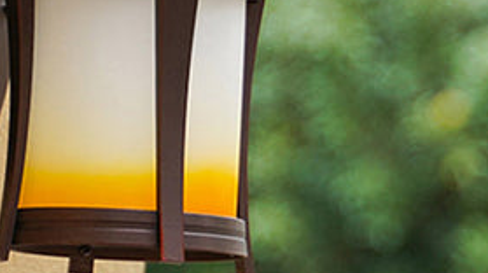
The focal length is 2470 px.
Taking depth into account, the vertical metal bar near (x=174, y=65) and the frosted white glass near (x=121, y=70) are 0.03 m apart.
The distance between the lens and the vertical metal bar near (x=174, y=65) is 1.43 m.
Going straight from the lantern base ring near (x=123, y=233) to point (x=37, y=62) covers 0.12 m.
